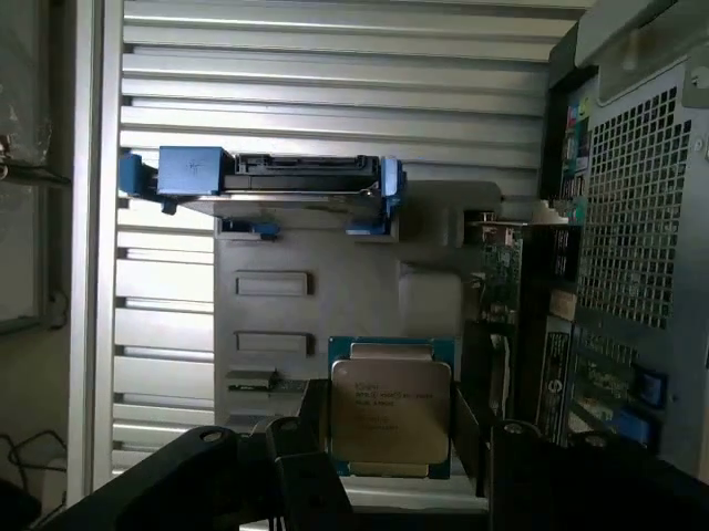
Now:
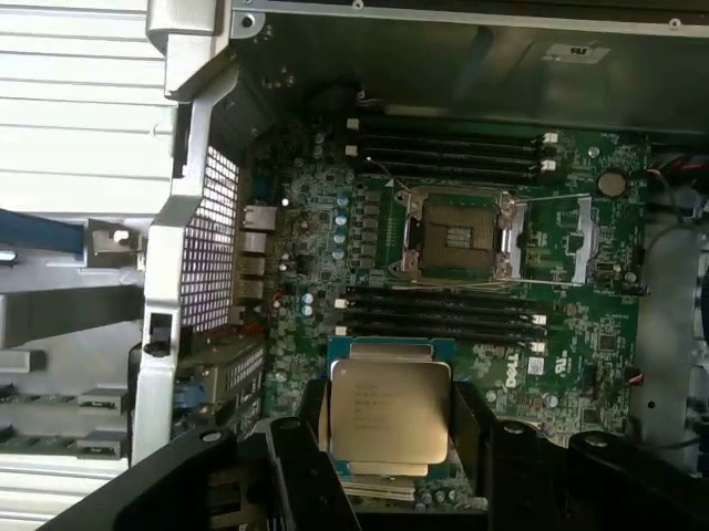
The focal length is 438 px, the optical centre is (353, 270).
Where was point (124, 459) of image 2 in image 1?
hidden
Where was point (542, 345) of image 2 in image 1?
out of view
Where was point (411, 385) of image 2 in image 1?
moved
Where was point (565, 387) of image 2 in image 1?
out of view
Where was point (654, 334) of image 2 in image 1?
out of view
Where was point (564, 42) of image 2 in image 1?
out of view
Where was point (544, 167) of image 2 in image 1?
out of view
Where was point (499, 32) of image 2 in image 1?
out of view
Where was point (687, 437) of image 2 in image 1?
out of view
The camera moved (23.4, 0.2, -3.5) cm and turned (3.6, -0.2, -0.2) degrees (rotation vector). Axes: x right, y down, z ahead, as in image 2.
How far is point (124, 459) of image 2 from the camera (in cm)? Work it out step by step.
Match in image 1: hidden, so can't triangulate
Depth by eye ~ 35.0 cm
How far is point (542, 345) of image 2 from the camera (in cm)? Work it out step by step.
Match in image 1: out of view, so can't triangulate
Depth by eye ~ 32.8 cm
